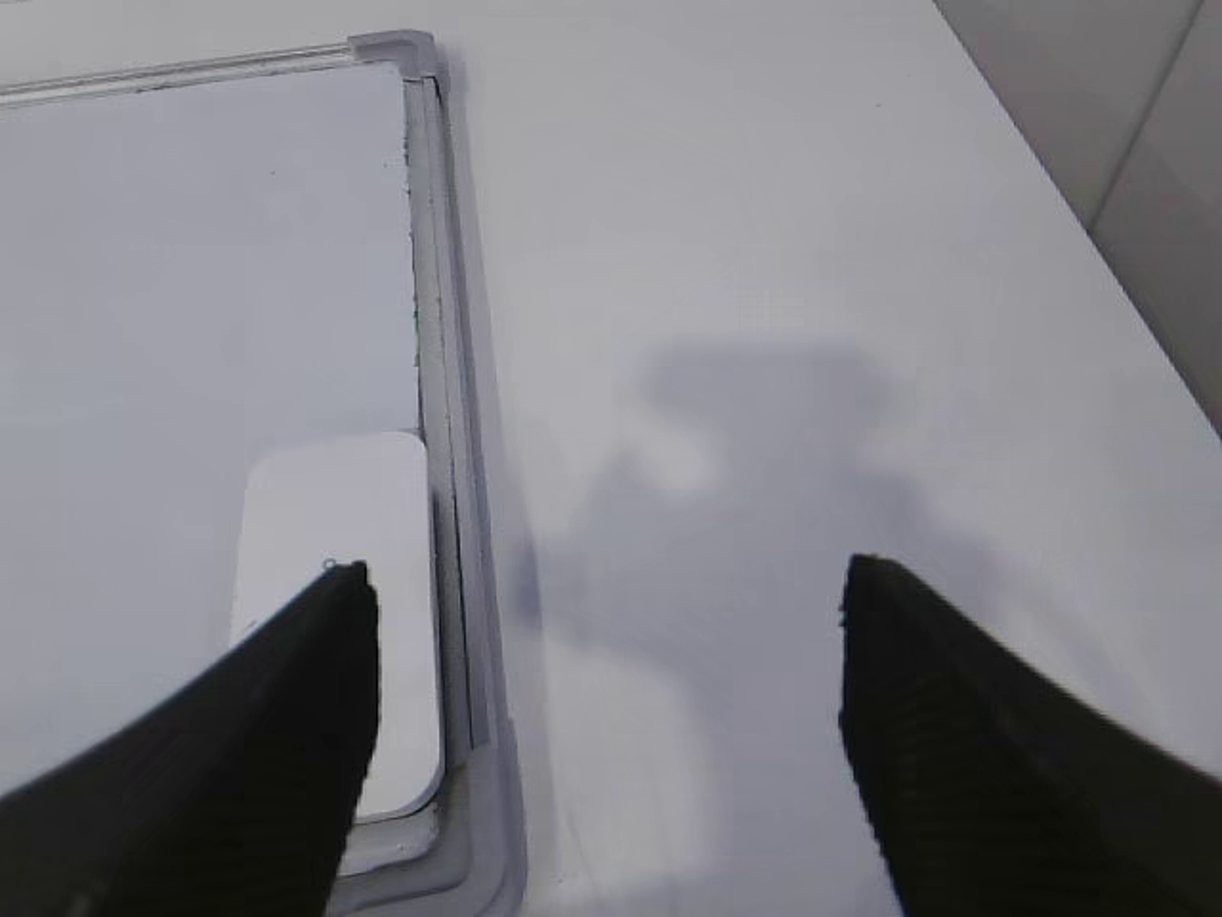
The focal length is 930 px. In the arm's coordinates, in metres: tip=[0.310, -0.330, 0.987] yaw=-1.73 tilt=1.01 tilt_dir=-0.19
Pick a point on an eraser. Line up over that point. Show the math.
Eraser: at (394, 526)
Where the gripper would land: (568, 864)
Error right in the image ≈ -0.059 m
Error up in the image ≈ 0.097 m
Image right, in the arm's axes = (cos(yaw), sin(yaw)) = (cos(-1.73), sin(-1.73)) = (-0.159, -0.987)
Image up, in the arm's axes = (-sin(yaw), cos(yaw)) = (0.987, -0.159)
Move = error right · image right + error up · image up = -0.059 · (-0.159, -0.987) + 0.097 · (0.987, -0.159) = (0.105, 0.043) m
Goal = tip + move = (0.310, -0.330) + (0.105, 0.043) = (0.415, -0.287) m
Length of the move = √(0.105² + 0.043²) = 0.113 m
Lined up before moving (within 0.02 m)? 0.113 ≥ 0.02, so no
